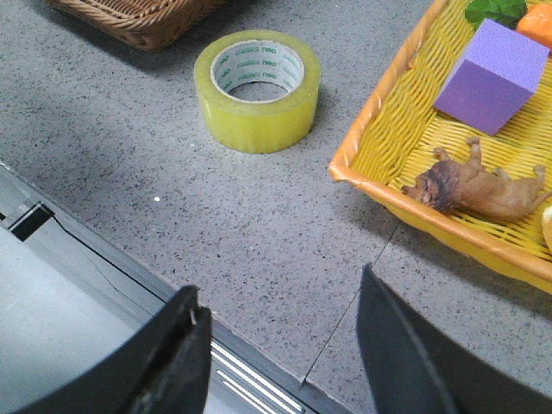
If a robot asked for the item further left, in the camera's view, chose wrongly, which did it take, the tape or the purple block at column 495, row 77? The purple block.
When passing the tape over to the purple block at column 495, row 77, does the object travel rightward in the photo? Yes.
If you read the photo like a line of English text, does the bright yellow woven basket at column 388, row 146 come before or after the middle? After.
